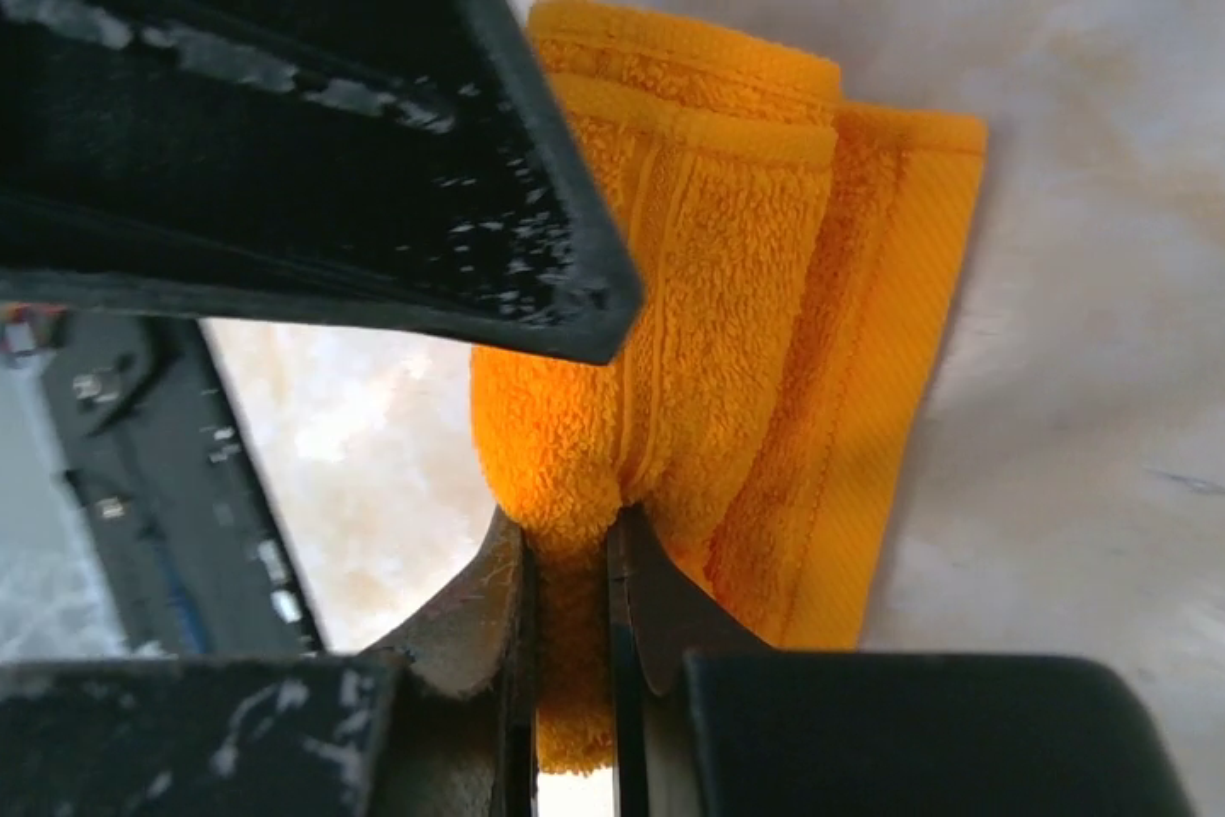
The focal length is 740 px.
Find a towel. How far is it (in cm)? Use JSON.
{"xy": [790, 194], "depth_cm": 11.6}
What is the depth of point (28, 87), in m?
0.061
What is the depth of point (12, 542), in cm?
35.3
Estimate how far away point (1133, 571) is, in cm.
12.1
